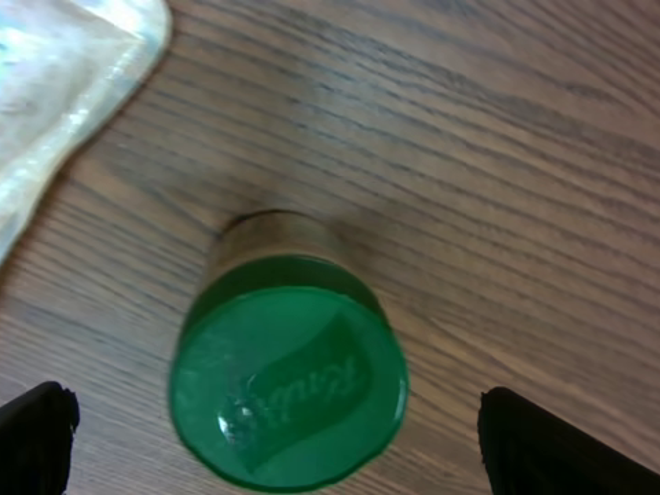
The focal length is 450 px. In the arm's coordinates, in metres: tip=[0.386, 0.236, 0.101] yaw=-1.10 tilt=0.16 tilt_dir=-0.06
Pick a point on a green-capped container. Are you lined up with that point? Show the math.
Green-capped container: pixel (292, 378)
Going straight down, the gripper lands at: (279, 356)
Error right in the image ≈ 0.004 m
Error up in the image ≈ -0.006 m
Image right, in the arm's axes = (cos(yaw), sin(yaw)) = (cos(-1.10), sin(-1.10)) = (0.454, -0.891)
Image up, in the arm's axes = (-sin(yaw), cos(yaw)) = (0.891, 0.454)
Move = error right × image right + error up × image up = 0.004 × (0.454, -0.891) + (-0.006) × (0.891, 0.454) = (-0.004, -0.006) m
Target = tip + move = (0.386, 0.236) + (-0.004, -0.006) = (0.382, 0.230) m
Length of the move = √((-0.004)² + (-0.006)²) = 0.007 m
Lined up (within 0.02 m)? 0.007 < 0.02, so yes
